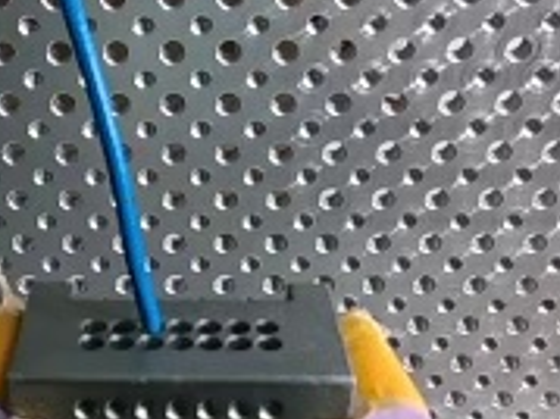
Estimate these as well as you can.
how far is pixel (170, 14) from pixel (67, 251) in real life
Use centimeters. Format: JSON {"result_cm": 10}
So is pixel (470, 120) further from the camera than 21 cm, would you say? Format: JSON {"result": true}
What's the camera depth reading for pixel (32, 123) (centimeters)? Format: JSON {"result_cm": 33}
What depth does the camera see pixel (545, 326) at (centimeters)? Format: JSON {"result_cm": 39}
What's the as-the-crow-flies distance from pixel (545, 326) to pixel (470, 120) (centimeters)? Format: JSON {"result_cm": 10}
Depth reading at pixel (367, 145) (centimeters)? Format: JSON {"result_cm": 34}
